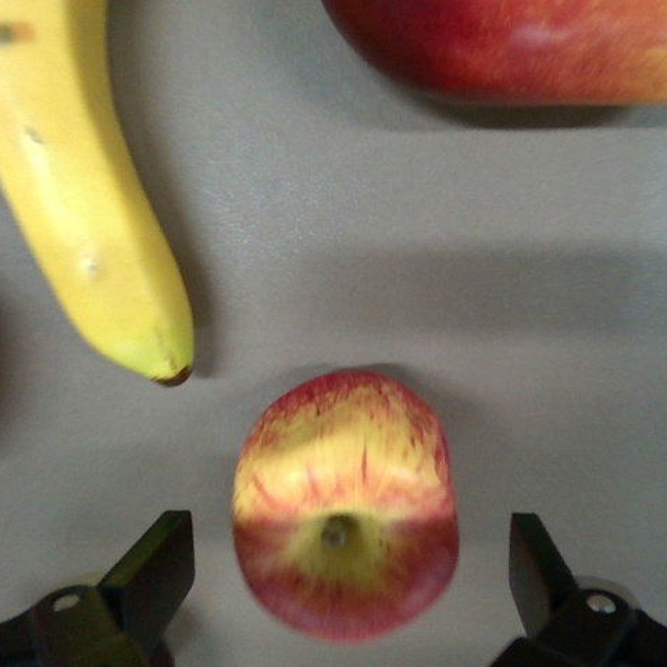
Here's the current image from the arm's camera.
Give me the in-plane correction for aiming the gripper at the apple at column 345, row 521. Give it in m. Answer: 0.000 left; 0.015 up
